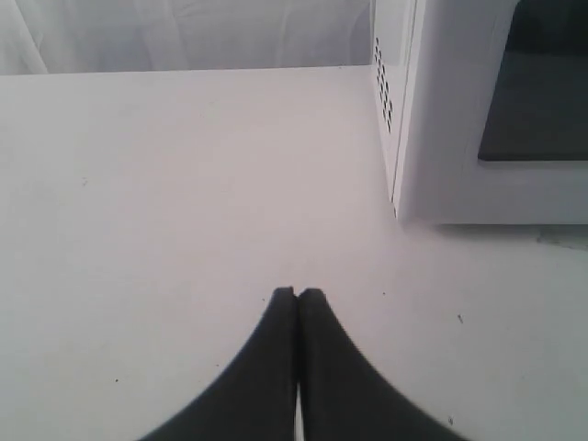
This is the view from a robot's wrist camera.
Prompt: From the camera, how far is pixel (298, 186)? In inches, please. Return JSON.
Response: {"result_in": 17.9}

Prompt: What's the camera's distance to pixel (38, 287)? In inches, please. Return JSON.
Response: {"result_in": 14.2}

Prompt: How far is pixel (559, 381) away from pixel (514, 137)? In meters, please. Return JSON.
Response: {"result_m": 0.165}

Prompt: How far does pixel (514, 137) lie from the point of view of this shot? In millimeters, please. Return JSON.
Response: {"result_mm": 330}

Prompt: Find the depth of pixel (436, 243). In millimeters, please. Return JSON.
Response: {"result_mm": 383}

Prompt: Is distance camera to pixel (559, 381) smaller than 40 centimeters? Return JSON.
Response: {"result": true}

